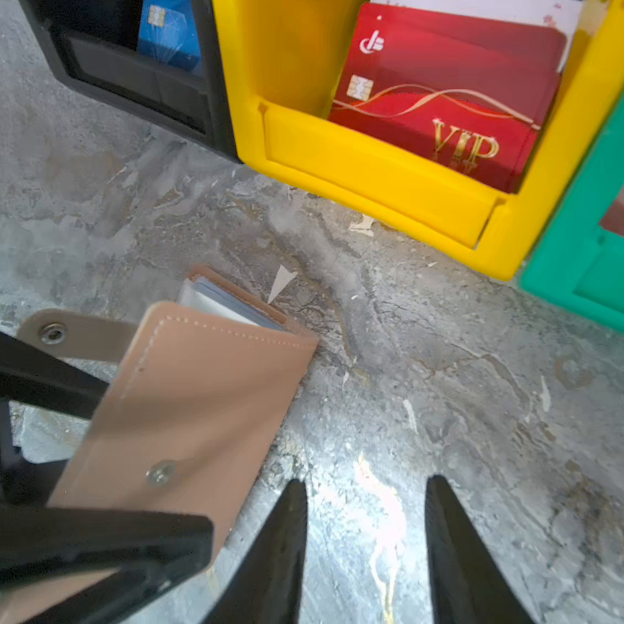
**how far is the yellow plastic bin at (374, 192) away from the gripper tips
No need to be exact.**
The straight-line distance between the gripper tips and the yellow plastic bin at (374, 192) is 4 inches.

**What direction, left or right, puts the gripper in line with the flat tan booklet-style card holder at (202, 387)?**
The flat tan booklet-style card holder at (202, 387) is positioned to the gripper's left.

**Quick one: depth of the flat tan booklet-style card holder at (202, 387)? No need to be exact.**
The estimated depth of the flat tan booklet-style card holder at (202, 387) from the camera is 5 inches.

